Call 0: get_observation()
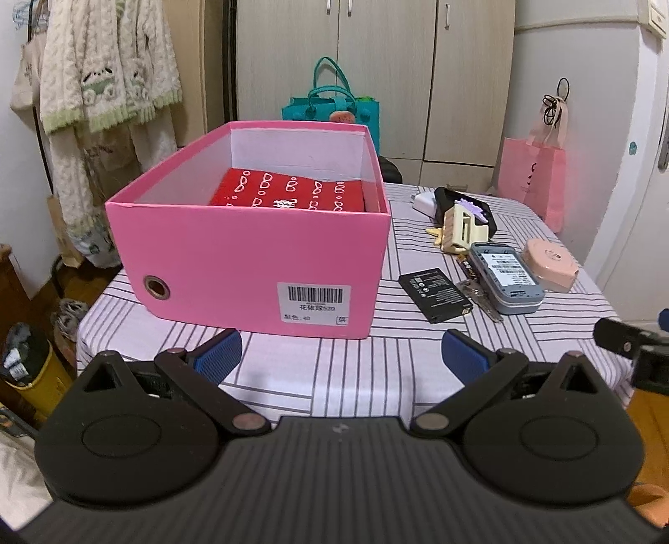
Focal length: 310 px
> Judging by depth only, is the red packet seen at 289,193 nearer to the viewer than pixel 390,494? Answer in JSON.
{"value": false}
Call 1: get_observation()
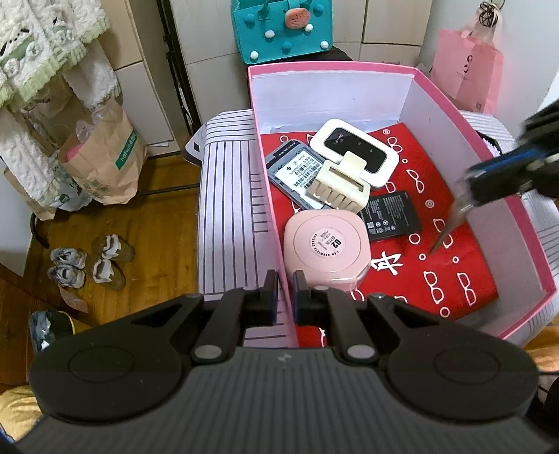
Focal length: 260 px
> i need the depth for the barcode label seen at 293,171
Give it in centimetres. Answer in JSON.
{"value_cm": 27.4}
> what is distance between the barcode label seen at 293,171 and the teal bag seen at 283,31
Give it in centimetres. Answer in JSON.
{"value_cm": 61.2}
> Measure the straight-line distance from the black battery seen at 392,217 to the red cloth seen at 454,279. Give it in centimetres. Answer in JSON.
{"value_cm": 9.0}
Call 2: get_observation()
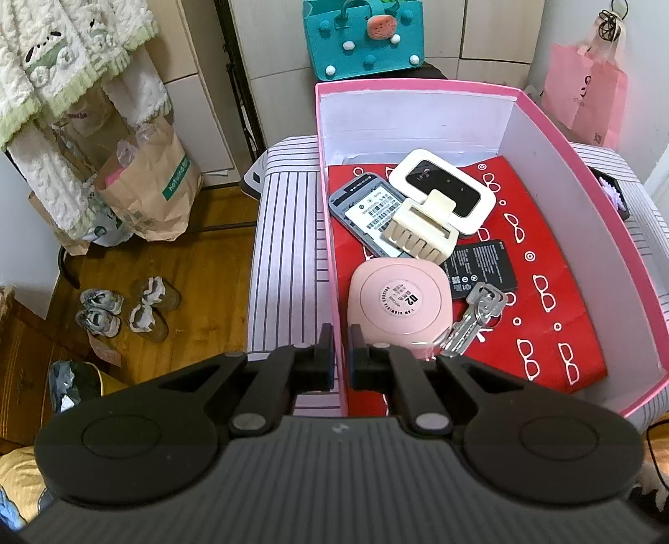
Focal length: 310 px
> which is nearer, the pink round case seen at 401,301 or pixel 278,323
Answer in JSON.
{"value": "pink round case seen at 401,301"}
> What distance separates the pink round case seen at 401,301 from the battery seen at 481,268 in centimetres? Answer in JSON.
{"value_cm": 8.2}
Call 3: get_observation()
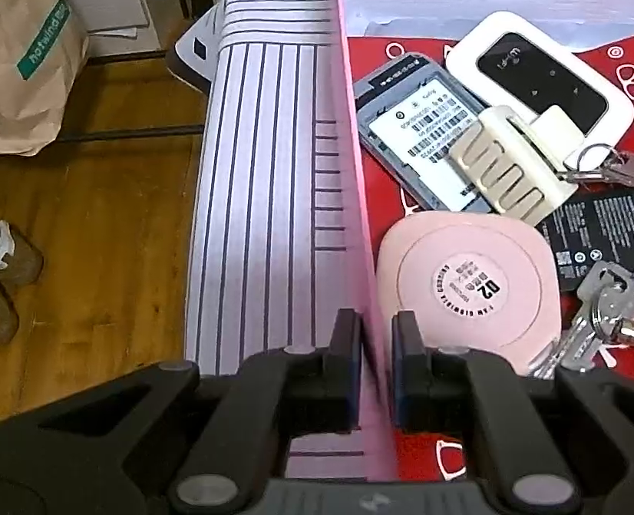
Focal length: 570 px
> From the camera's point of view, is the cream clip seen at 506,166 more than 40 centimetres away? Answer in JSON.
{"value": false}
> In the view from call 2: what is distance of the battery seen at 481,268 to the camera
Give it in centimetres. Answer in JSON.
{"value_cm": 23.7}
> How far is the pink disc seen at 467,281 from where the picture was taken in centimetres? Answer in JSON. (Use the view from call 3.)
{"value_cm": 21.3}
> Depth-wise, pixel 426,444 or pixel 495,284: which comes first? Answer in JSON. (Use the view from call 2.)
{"value": "pixel 426,444"}
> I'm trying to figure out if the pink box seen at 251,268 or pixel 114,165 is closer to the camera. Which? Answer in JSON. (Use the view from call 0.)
{"value": "pink box seen at 251,268"}
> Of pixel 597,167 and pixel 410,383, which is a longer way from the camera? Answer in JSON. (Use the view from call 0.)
{"value": "pixel 597,167"}
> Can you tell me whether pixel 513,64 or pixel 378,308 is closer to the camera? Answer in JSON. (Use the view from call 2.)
{"value": "pixel 378,308"}
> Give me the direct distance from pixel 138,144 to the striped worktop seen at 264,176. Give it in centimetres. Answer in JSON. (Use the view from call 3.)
{"value_cm": 93.4}
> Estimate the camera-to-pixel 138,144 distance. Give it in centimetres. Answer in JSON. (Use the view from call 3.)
{"value_cm": 112.6}
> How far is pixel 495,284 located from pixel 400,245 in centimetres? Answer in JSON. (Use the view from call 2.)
{"value_cm": 8.6}
